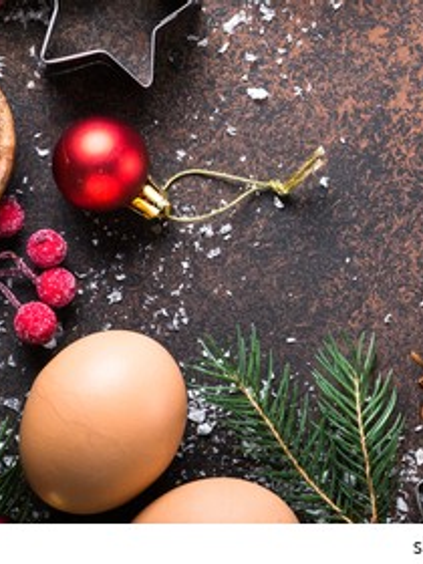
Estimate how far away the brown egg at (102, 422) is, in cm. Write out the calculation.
Opposite edges: (102, 331), (102, 513)
Physical size ≈ 5.3 cm
Size in the image = 513 − 331 = 182 px
Focal length ≈ 2780 px
Distance = focal length × physical size / size in the image = 2780 × 5.3 / 182 = 81.0 cm
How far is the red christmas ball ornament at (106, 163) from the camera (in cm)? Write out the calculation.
Opposite edges: (51, 163), (150, 163)
Physical size ≈ 3.0 cm
Size in the image = 150 − 51 = 99 px
Distance = focal length × physical size / size in the image = 2780 × 3.0 / 99 = 84.2 cm
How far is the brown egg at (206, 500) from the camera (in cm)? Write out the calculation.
Opposite edges: (133, 520), (298, 520)
Physical size ≈ 4.9 cm
Size in the image = 298 − 133 = 165 px
Distance = focal length × physical size / size in the image = 2780 × 4.9 / 165 = 82.6 cm
